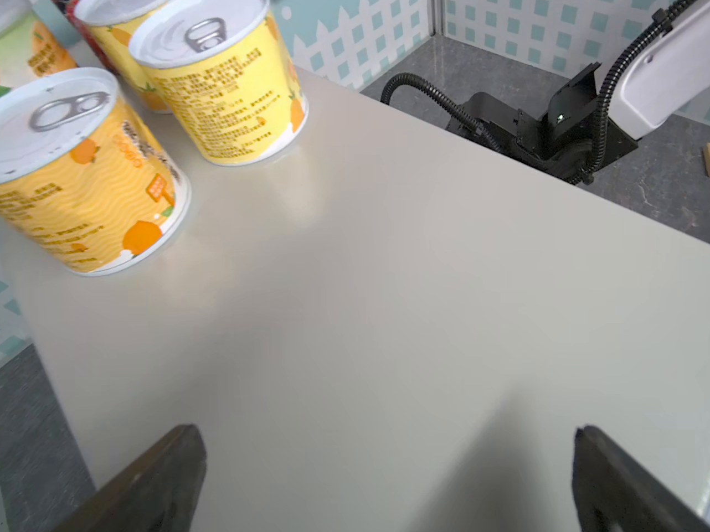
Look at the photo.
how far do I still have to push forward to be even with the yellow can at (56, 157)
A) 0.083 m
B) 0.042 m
A)
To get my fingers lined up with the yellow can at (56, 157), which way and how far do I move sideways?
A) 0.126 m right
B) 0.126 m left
B)
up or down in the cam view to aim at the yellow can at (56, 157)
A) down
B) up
B)
